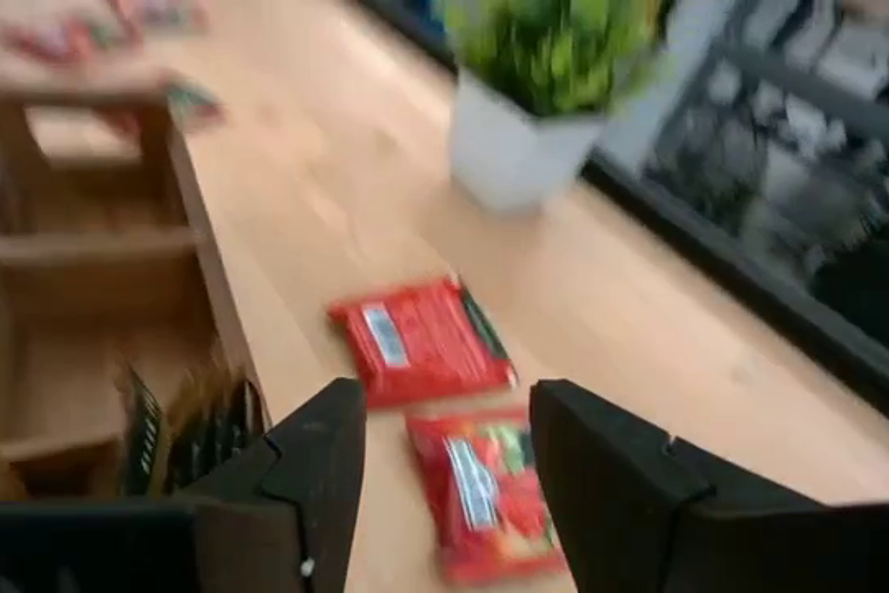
Q: If the photo were a map with north at the top, would the red sachet at (423, 343) be north of the potted plant?
(1) yes (2) no
A: 2
Q: Moving your eyes upward from the bottom of the picture, which do you hit first: the red sachet at (423, 343) or the potted plant?
(1) the red sachet (2) the potted plant
A: 1
